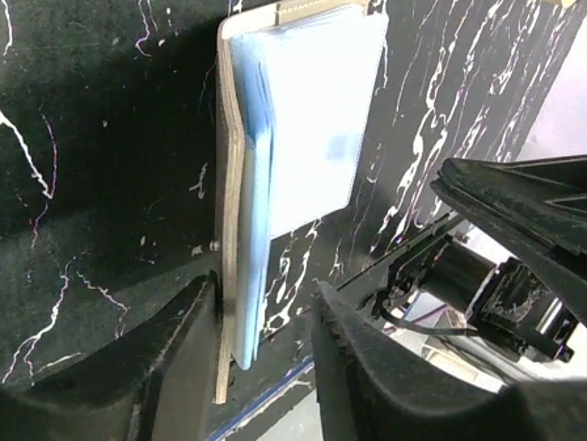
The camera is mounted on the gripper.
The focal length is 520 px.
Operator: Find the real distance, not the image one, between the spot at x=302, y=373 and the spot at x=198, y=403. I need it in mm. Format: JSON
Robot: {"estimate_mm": 328}
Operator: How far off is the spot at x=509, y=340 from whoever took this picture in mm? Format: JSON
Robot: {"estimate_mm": 480}
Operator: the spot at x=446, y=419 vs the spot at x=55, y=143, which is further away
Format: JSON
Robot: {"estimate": "spot at x=55, y=143"}
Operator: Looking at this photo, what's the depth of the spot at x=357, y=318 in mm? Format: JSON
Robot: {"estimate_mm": 109}
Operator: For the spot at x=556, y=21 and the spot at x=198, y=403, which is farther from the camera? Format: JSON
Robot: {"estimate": "spot at x=556, y=21"}
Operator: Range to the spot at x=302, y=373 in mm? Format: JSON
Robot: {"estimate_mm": 410}
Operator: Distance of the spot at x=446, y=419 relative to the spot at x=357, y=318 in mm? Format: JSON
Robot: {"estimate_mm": 70}
